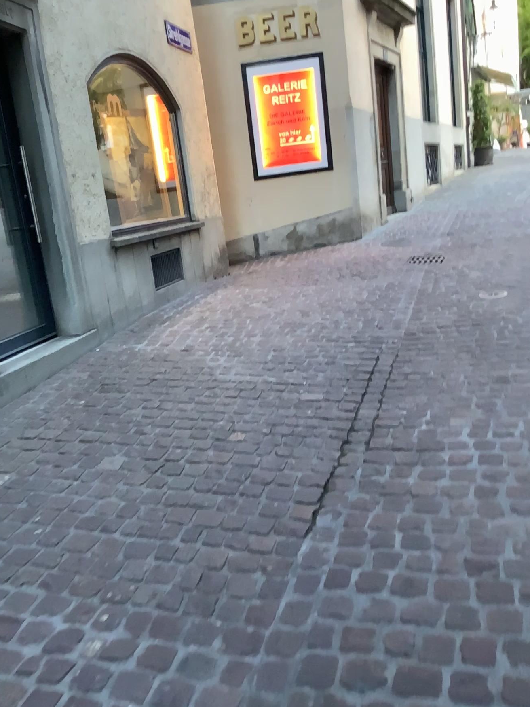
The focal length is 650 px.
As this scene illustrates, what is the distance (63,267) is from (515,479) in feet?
10.4

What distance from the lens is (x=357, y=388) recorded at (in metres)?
3.46

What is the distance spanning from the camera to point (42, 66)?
4.10 meters

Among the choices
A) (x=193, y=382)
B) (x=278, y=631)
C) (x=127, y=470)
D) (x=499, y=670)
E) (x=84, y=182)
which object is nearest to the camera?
(x=499, y=670)

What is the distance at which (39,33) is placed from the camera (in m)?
4.07

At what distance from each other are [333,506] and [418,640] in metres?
0.71

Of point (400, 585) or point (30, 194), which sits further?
point (30, 194)

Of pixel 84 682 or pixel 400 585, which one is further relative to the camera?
pixel 400 585

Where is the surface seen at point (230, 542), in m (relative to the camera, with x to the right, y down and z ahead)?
(-0.12, 0.63, 2.19)

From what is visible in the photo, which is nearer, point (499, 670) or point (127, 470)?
point (499, 670)

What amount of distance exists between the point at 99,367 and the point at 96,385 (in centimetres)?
34

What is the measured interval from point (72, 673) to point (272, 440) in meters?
1.41

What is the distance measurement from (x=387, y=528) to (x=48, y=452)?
1570mm

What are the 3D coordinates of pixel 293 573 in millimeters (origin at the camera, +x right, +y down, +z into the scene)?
(89, 677, 2015)

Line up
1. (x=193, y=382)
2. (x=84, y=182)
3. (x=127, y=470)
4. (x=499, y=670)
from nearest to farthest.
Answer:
1. (x=499, y=670)
2. (x=127, y=470)
3. (x=193, y=382)
4. (x=84, y=182)

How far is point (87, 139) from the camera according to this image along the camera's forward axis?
4614mm

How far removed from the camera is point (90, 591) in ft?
6.48

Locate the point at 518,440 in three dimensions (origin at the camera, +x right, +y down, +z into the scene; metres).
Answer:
(1.02, 0.35, 2.64)

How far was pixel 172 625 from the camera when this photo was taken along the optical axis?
72.0 inches

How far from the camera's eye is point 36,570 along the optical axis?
82.1 inches

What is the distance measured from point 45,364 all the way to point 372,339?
2.07m

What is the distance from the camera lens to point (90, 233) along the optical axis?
15.2 ft

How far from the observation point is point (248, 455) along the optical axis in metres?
2.78
